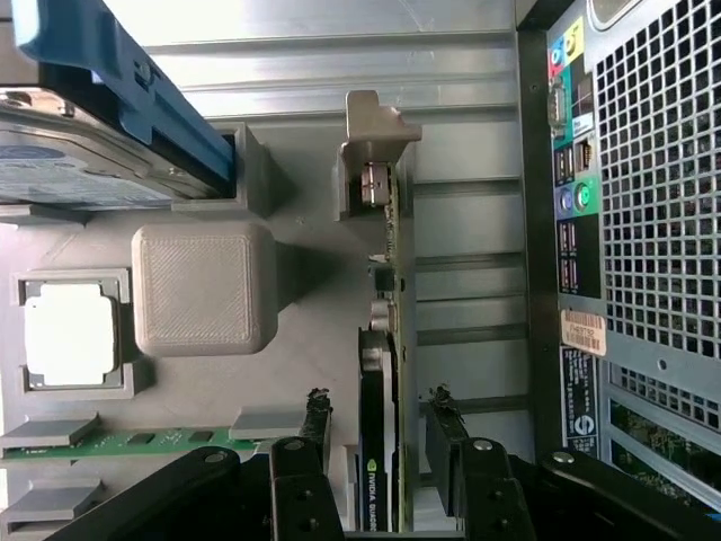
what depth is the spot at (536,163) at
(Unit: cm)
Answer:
22.2 cm
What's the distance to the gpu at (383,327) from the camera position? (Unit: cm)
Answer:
16.4 cm
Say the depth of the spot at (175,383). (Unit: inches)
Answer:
9.2 in
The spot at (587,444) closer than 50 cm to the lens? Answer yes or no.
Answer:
yes
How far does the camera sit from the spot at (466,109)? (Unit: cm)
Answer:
23.8 cm
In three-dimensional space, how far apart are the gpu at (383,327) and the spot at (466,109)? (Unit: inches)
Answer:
5.5 in
